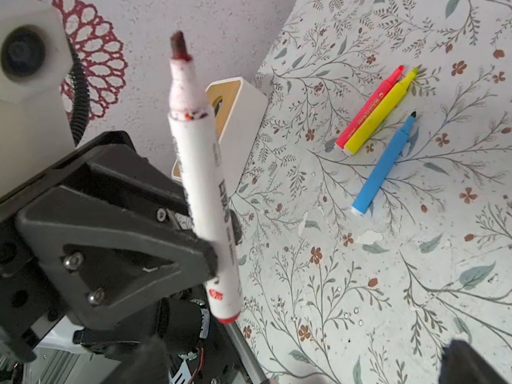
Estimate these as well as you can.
Sweeping across the image from its right edge, which of the white pen at (205, 190) or the blue pen at (383, 166) would the gripper draw level with first?
(a) the white pen (b) the blue pen
Answer: (b)
If a sideways scanning beam hits the white pen at (205, 190) after the blue pen at (383, 166), is it travelling toward the left or right?
(a) right (b) left
Answer: (b)
If the photo were a map with north at the top, would the white pen at (205, 190) be south of the pink-red pen at (370, 106)?
(a) no (b) yes
Answer: (b)
Turn the image a quarter turn counterclockwise. Which of the white pen at (205, 190) or the pink-red pen at (370, 106) would then be further left?
(a) the white pen (b) the pink-red pen
Answer: (b)
